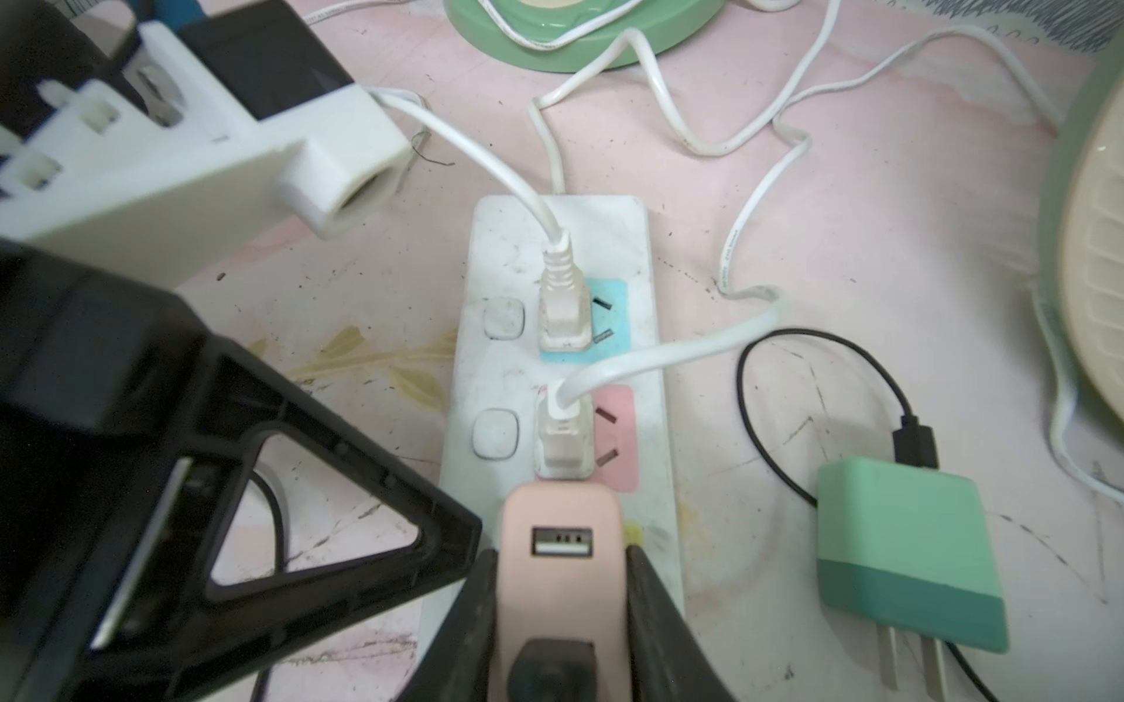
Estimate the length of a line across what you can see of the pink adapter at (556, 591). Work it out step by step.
Real size ≈ 2.6 cm
Endpoints: (496, 591), (625, 591)
Size in the image = 625 - 496 = 129 px
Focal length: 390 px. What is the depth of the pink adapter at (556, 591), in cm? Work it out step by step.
Depth = focal length * real size / size in the image = 390 * 2.6 / 129 = 7.9 cm
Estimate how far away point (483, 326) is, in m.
0.16
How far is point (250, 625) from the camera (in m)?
0.08
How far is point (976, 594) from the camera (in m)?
0.12
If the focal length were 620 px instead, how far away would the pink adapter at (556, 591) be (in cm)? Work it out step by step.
Depth = focal length * real size / size in the image = 620 * 2.6 / 129 = 12.5 cm
